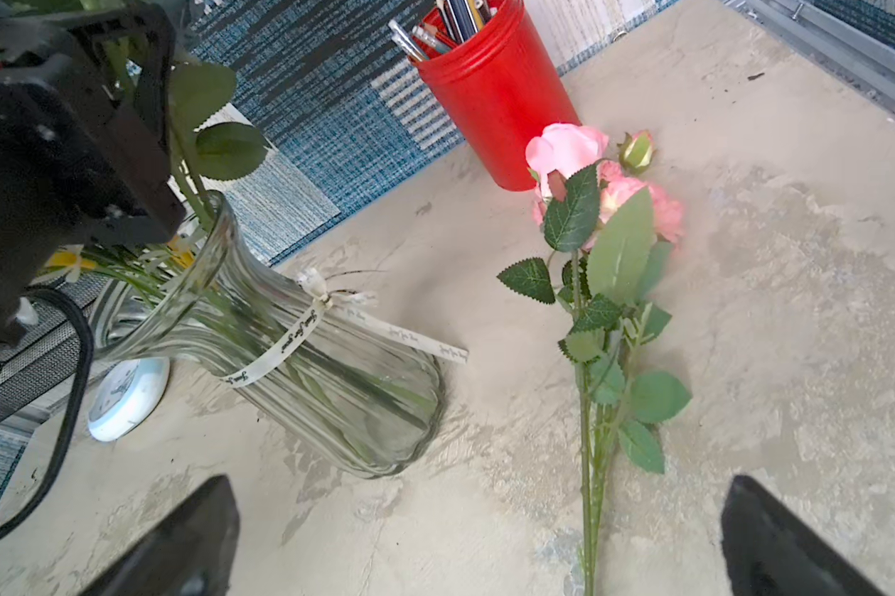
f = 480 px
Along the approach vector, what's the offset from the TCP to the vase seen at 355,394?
0.179 m
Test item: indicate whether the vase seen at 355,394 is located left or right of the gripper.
left
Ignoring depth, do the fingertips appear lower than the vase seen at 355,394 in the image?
yes
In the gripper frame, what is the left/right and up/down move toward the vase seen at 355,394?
left by 0.096 m, down by 0.141 m
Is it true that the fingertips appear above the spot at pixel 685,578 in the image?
yes
